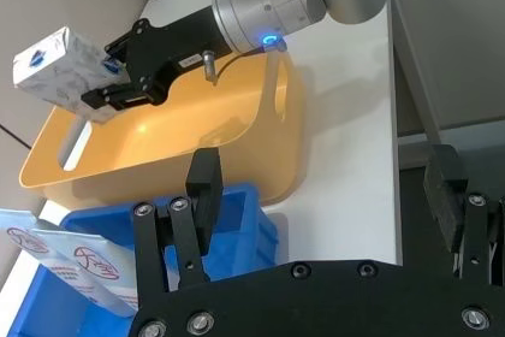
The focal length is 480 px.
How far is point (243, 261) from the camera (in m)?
0.382
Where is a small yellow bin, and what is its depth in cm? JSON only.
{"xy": [241, 102], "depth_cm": 60.5}
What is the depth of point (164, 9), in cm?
92.7
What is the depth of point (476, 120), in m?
1.240
